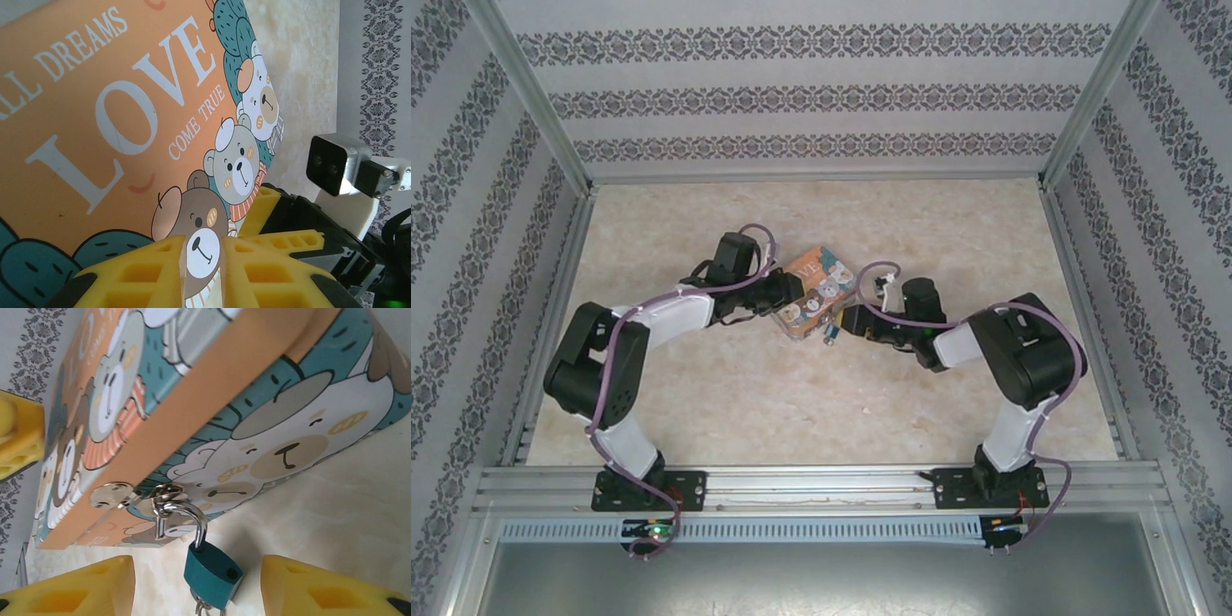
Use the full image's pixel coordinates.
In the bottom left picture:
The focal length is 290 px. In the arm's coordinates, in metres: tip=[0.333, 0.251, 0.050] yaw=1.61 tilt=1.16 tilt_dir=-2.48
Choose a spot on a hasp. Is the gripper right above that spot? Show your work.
Hasp: at (120, 495)
Where the gripper would land: (274, 571)
Gap right in the picture ≈ -0.016 m
Gap up in the picture ≈ 0.025 m
Picture right, in the arm's axes = (cos(yaw), sin(yaw)) = (cos(1.61), sin(1.61)) = (-0.039, 0.999)
Picture up, in the arm's axes = (-sin(yaw), cos(yaw)) = (-0.999, -0.039)
Move = gap right × picture right + gap up × picture up = -0.016 × (-0.039, 0.999) + 0.025 × (-0.999, -0.039) = (-0.024, -0.017) m
Target = tip + move = (0.333, 0.251) + (-0.024, -0.017) = (0.309, 0.234) m
Length of the move = √((-0.024)² + (-0.017)²) = 0.029 m
Lined up (within 0.02 m)? 0.029 ≥ 0.02, so no
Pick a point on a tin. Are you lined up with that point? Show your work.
Tin: at (284, 392)
Where the gripper would land: (274, 571)
Gap right in the picture ≈ 0.046 m
Gap up in the picture ≈ 0.038 m
Picture right, in the arm's axes = (cos(yaw), sin(yaw)) = (cos(1.61), sin(1.61)) = (-0.039, 0.999)
Picture up, in the arm's axes = (-sin(yaw), cos(yaw)) = (-0.999, -0.039)
Move = gap right × picture right + gap up × picture up = 0.046 × (-0.039, 0.999) + 0.038 × (-0.999, -0.039) = (-0.040, 0.044) m
Target = tip + move = (0.333, 0.251) + (-0.040, 0.044) = (0.293, 0.295) m
Length of the move = √((-0.040)² + 0.044²) = 0.059 m
Lined up (within 0.02 m)? 0.059 ≥ 0.02, so no
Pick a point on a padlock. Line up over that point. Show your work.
Padlock: at (215, 575)
Where the gripper would land: (274, 571)
Gap right in the picture ≈ -0.015 m
Gap up in the picture ≈ -0.001 m
Picture right, in the arm's axes = (cos(yaw), sin(yaw)) = (cos(1.61), sin(1.61)) = (-0.039, 0.999)
Picture up, in the arm's axes = (-sin(yaw), cos(yaw)) = (-0.999, -0.039)
Move = gap right × picture right + gap up × picture up = -0.015 × (-0.039, 0.999) + (-0.001) × (-0.999, -0.039) = (0.002, -0.015) m
Target = tip + move = (0.333, 0.251) + (0.002, -0.015) = (0.335, 0.236) m
Length of the move = √(0.002² + (-0.015)²) = 0.015 m
Lined up to begin with (within 0.02 m)? 0.015 < 0.02, so yes
